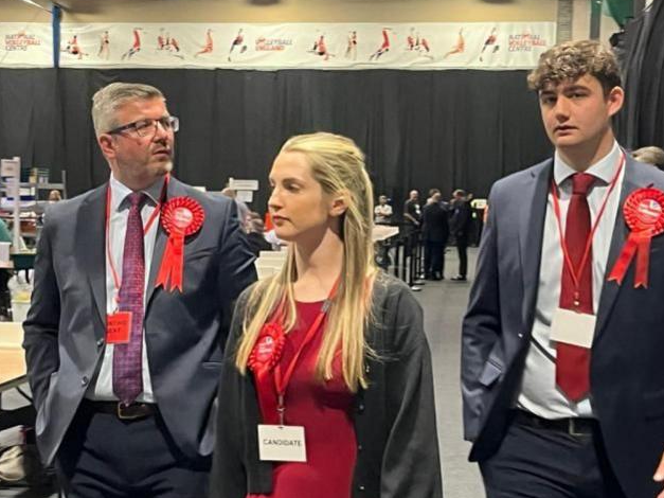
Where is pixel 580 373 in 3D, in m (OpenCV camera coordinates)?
(0.47, 0.24, 1.87)

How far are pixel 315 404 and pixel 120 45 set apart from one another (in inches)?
790

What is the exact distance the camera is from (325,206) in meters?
1.69

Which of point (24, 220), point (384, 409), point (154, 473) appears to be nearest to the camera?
point (384, 409)

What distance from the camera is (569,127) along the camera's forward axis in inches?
74.0

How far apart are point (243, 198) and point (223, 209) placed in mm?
13899

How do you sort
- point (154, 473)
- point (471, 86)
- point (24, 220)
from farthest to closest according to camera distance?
point (471, 86) → point (24, 220) → point (154, 473)

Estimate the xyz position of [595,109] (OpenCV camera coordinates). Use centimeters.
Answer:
(50, -26, 188)

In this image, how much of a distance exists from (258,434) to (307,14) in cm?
1942

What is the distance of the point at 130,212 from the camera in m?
2.11

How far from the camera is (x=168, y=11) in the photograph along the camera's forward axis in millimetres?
20594

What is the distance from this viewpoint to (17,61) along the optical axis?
21.0 m

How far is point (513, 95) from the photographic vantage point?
1979 cm

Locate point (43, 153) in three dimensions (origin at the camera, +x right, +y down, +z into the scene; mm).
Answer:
(-6238, -2074, 21416)

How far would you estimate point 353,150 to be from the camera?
5.68ft

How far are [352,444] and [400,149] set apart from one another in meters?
19.1

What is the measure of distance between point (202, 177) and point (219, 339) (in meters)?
19.4

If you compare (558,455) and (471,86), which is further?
(471,86)

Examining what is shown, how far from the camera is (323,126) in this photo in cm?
2064

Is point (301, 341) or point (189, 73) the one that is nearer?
point (301, 341)

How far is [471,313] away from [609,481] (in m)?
0.44

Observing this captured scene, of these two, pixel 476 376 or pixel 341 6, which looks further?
pixel 341 6

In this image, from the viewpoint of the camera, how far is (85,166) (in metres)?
21.6
